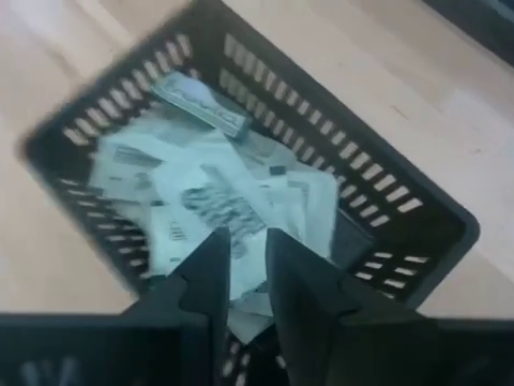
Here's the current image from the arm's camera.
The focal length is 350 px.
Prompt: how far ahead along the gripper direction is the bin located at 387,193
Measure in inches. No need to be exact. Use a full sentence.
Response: The forward distance from the fingertips along the tool axis to the bin located at 387,193 is 2 inches.

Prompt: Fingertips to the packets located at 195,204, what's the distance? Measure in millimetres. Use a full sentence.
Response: The gap between the jaw tips and the packets located at 195,204 is about 42 millimetres.

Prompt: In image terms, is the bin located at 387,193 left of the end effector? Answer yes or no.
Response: No.

